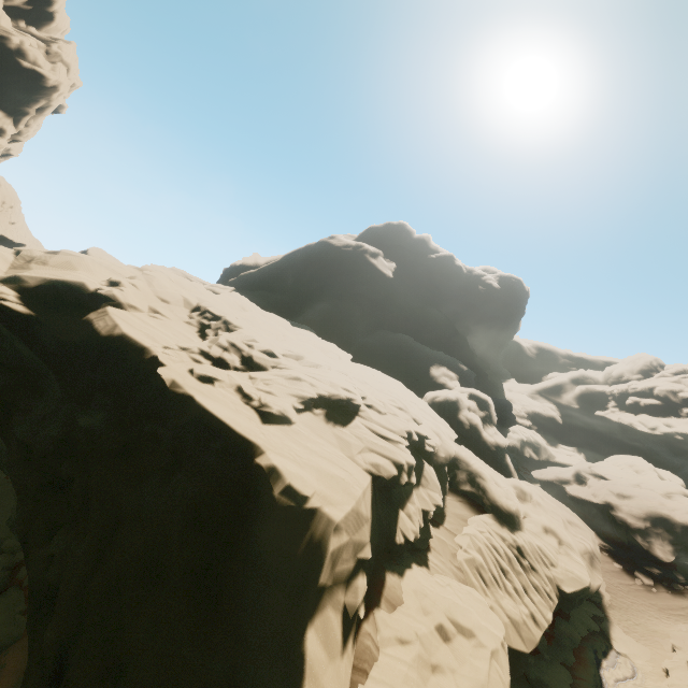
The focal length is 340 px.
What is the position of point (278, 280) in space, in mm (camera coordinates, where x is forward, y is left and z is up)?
(54625, 10328, 10157)

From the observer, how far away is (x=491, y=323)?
5747 centimetres

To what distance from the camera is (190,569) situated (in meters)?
9.26

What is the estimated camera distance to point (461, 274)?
62.4 meters

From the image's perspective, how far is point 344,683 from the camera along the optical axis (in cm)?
943

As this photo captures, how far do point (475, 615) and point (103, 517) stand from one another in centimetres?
1405

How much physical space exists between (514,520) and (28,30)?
76695 mm

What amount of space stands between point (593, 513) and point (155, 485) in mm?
41860

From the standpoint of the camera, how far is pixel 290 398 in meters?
15.2

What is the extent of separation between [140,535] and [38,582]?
11.7ft

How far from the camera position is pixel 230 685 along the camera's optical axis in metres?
8.03

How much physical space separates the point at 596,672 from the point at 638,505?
69.0 feet

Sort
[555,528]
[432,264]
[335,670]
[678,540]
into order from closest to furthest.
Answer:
1. [335,670]
2. [555,528]
3. [678,540]
4. [432,264]

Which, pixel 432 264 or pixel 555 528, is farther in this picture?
pixel 432 264

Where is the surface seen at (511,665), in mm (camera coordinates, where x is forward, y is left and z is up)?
(15062, -7319, -14098)

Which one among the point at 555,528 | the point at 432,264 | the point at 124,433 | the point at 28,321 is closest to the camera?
the point at 124,433

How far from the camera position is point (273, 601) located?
9.21 metres

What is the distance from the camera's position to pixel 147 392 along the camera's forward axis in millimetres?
13234

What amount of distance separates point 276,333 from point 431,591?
17.4m

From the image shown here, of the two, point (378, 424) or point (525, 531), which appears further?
point (525, 531)

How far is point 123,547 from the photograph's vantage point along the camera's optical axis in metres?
9.83

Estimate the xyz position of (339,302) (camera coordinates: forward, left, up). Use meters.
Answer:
(47.62, 0.67, 5.73)

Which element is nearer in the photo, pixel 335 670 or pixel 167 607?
pixel 167 607
